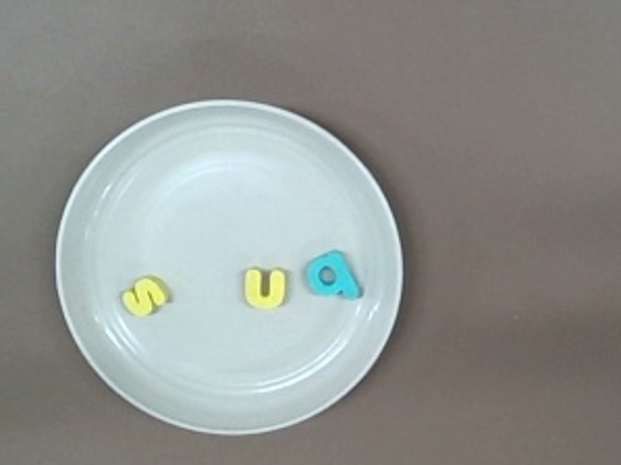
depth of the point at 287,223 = 19.1 in.
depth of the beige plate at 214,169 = 19.0 in.
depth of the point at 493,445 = 19.9 in.
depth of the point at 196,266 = 19.4 in.
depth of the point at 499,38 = 18.1 in.
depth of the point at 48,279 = 19.9 in.
